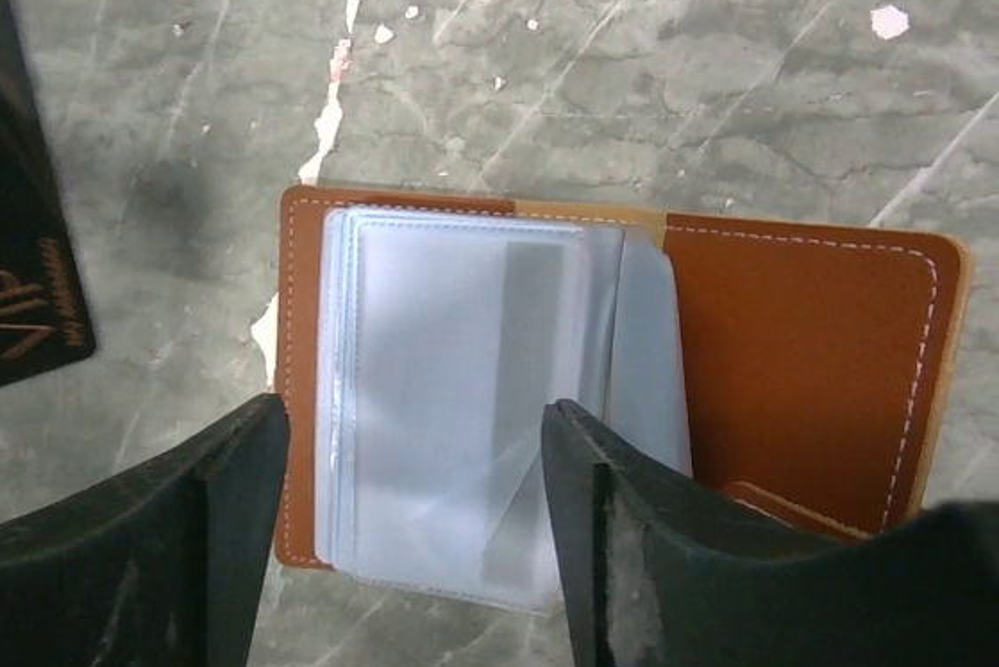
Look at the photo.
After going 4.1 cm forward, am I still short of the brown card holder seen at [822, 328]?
Nope.
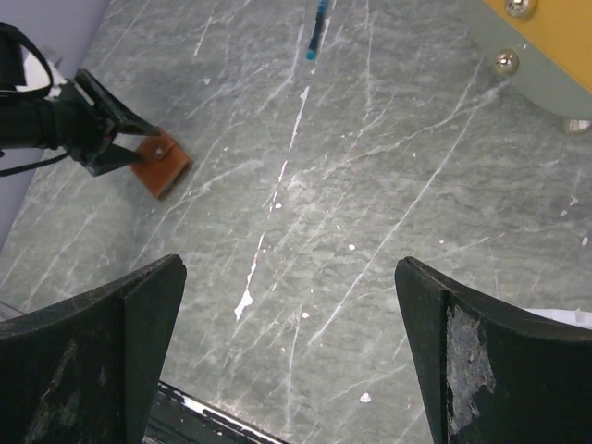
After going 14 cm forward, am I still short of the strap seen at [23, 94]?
Yep.
